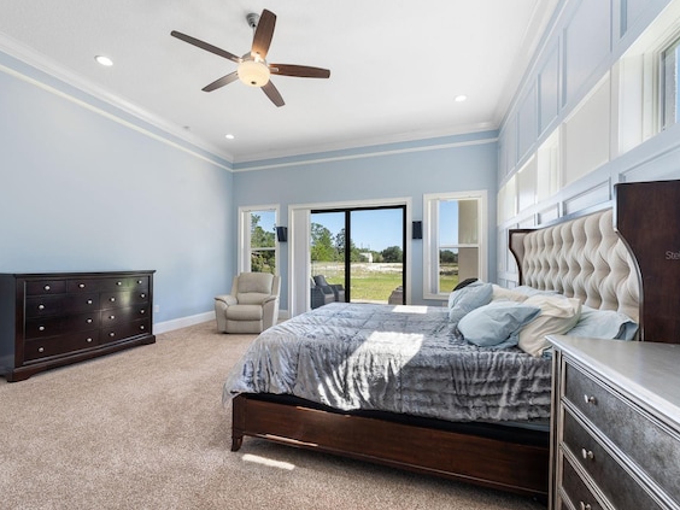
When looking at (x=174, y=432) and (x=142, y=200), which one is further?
(x=142, y=200)

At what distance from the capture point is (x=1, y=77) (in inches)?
115

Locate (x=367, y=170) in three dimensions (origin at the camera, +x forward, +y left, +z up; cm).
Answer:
(549, -44, 144)

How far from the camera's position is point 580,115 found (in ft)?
7.01

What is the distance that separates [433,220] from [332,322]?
11.2 feet

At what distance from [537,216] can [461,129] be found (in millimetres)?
2501

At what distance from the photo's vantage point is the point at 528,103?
127 inches

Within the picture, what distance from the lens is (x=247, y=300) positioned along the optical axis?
5.05 meters

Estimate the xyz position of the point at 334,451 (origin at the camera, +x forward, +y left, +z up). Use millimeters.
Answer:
(1720, 35, -1051)

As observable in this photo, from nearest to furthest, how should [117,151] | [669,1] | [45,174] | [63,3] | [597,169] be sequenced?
1. [669,1]
2. [597,169]
3. [63,3]
4. [45,174]
5. [117,151]

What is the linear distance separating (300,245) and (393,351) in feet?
14.7

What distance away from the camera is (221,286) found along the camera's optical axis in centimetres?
606

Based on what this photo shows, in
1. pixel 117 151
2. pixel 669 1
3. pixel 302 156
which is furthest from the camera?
pixel 302 156

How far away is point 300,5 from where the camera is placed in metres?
2.57

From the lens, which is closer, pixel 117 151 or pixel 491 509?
pixel 491 509

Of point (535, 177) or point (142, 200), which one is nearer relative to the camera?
point (535, 177)

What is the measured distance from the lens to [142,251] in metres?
4.43

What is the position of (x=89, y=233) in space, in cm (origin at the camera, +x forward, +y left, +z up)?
(373, 303, 26)

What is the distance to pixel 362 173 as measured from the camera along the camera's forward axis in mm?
5512

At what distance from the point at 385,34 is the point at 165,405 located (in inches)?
144

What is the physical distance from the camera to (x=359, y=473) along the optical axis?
67.8 inches

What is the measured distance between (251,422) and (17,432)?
1573 millimetres

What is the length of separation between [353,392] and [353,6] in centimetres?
288
